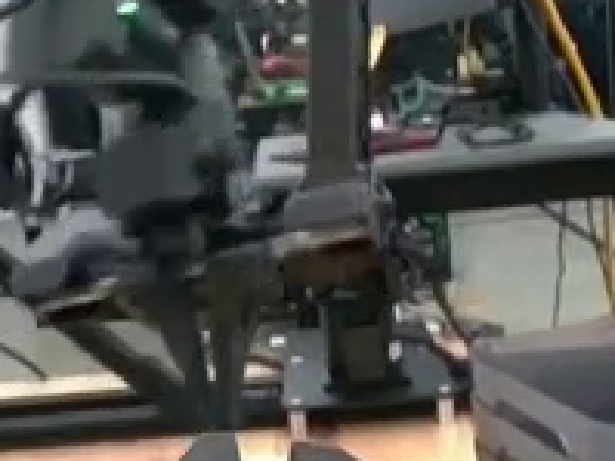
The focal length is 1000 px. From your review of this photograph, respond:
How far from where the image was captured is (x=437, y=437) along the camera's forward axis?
0.707 m

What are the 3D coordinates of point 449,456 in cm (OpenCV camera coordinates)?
(9.2, 15.1, 67.5)

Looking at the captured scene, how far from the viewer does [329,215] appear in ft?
1.561

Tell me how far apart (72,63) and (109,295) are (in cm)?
11.2

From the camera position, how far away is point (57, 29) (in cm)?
44.5

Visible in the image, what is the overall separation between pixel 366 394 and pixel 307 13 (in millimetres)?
278

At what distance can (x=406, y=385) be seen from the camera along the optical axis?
29.97 inches

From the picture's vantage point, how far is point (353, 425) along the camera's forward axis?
2.425 feet

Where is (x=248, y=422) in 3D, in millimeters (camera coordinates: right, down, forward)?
(-47, 149, 772)

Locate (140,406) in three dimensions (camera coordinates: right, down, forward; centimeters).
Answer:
(-13.6, 14.3, 79.7)

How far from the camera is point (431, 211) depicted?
43.45 inches

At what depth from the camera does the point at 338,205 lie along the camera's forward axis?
1.563 ft

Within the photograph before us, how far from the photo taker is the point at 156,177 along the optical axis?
445 millimetres

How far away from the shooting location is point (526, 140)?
1.176 meters
